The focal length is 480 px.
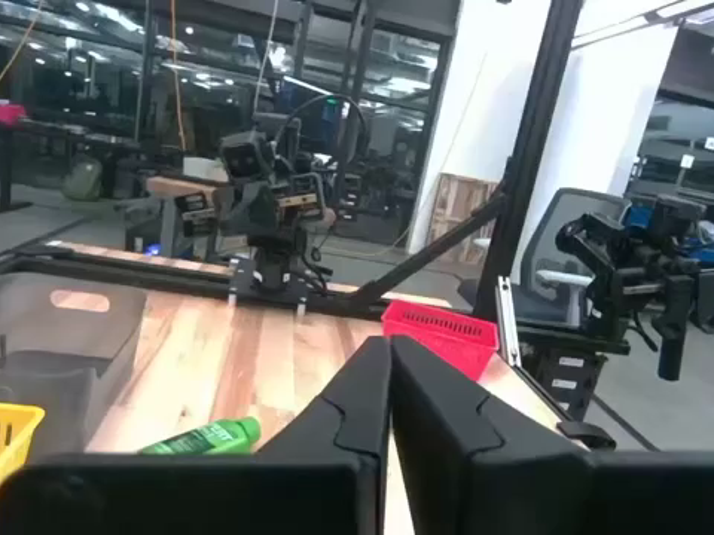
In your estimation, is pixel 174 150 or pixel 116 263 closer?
pixel 116 263

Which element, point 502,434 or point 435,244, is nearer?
point 502,434

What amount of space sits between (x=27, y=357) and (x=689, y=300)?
0.861 metres

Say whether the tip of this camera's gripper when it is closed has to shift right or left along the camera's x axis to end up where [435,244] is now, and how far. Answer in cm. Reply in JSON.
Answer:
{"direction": "right", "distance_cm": 11.6}

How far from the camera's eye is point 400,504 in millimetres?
386

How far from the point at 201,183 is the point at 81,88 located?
279.2cm

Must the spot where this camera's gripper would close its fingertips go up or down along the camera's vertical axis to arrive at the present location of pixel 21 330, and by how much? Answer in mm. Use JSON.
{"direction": "down", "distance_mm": 44}

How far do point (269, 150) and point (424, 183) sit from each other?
401.6cm

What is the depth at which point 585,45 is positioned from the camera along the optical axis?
3.560 meters

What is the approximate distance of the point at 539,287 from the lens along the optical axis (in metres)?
2.381

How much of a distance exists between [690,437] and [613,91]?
247.1 centimetres

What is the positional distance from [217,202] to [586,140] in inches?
146.73

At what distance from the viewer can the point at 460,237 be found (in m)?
0.776

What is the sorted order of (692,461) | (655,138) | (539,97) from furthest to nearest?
1. (655,138)
2. (539,97)
3. (692,461)

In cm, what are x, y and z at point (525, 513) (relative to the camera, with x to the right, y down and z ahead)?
(1.6, 2.3, 4.4)

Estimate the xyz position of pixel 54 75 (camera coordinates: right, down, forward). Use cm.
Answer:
(-249.9, -158.9, 390.3)

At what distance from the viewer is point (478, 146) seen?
439.4cm

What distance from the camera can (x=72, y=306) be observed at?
48.4 cm

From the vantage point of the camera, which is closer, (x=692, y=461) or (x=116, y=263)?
(x=692, y=461)

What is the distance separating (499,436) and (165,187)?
2018mm

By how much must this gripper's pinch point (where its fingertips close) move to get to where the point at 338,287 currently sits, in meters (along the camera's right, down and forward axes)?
(-0.042, 0.016, 0.759)

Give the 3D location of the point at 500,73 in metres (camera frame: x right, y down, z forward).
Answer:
(1.244, -1.686, 4.205)

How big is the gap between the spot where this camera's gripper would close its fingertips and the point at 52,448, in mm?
341

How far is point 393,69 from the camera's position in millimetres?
4362

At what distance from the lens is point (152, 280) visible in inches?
29.06

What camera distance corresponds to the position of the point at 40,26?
12.550 feet

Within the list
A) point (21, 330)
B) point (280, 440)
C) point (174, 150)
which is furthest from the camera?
point (174, 150)
